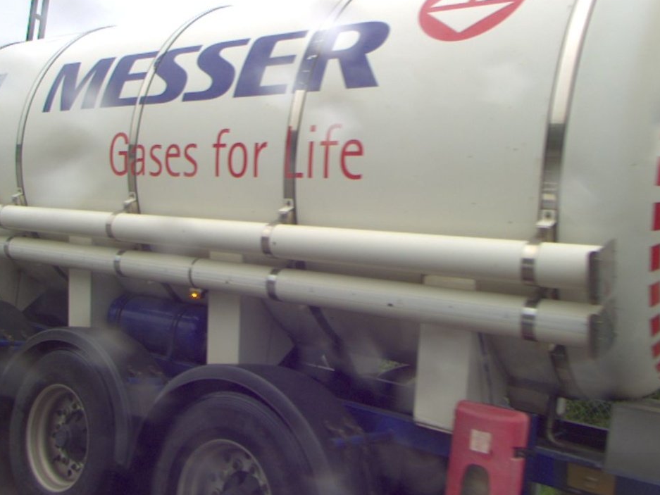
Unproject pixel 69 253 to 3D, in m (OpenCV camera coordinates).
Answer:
(-1.63, 0.04, 4.27)

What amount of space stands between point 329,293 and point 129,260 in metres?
1.46

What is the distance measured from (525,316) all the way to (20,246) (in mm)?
3410

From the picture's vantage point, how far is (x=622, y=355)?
8.69ft

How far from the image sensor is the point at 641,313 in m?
2.75

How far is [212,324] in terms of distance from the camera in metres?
3.70

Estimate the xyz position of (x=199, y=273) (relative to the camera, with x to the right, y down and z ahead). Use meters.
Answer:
(-0.68, 0.13, 3.56)

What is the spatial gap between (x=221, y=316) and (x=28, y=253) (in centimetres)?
167

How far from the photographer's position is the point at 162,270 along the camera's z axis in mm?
3740

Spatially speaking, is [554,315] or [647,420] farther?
[647,420]

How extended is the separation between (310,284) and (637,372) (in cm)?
141

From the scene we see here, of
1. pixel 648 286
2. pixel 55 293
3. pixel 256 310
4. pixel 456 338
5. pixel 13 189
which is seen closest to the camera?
pixel 648 286

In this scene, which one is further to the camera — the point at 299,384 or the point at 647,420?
the point at 299,384

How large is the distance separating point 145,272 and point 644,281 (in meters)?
2.48

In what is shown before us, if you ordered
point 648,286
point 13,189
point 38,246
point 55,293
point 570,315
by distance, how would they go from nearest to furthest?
point 570,315 → point 648,286 → point 38,246 → point 13,189 → point 55,293

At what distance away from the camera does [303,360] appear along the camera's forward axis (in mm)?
5133

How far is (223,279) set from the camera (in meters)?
3.47

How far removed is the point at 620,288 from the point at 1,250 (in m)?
3.95

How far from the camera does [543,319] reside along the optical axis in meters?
2.49

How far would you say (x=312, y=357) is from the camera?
16.4ft

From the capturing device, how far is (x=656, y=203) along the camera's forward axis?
257 cm

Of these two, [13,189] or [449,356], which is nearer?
[449,356]

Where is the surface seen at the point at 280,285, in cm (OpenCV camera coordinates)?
(-23, 17, 325)
